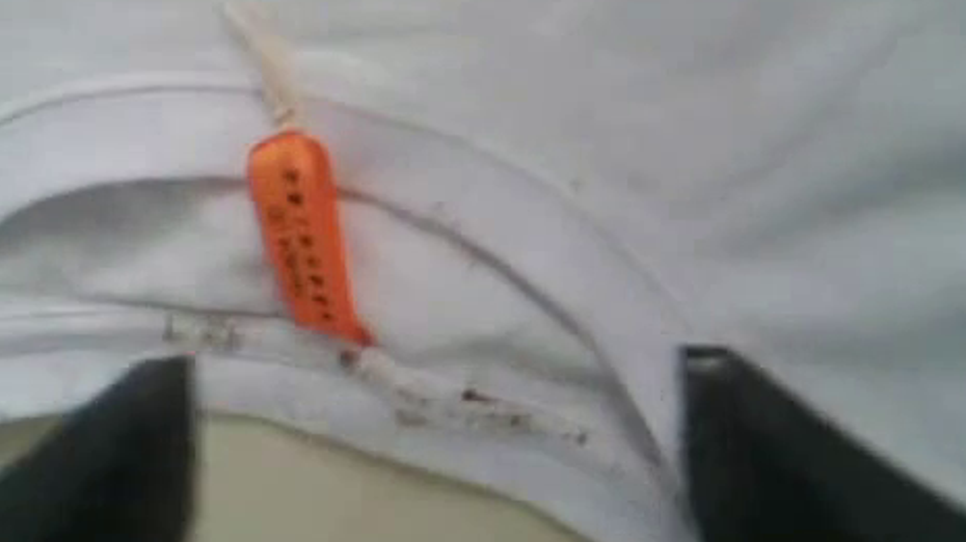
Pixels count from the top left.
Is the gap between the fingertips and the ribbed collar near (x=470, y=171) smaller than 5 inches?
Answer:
yes
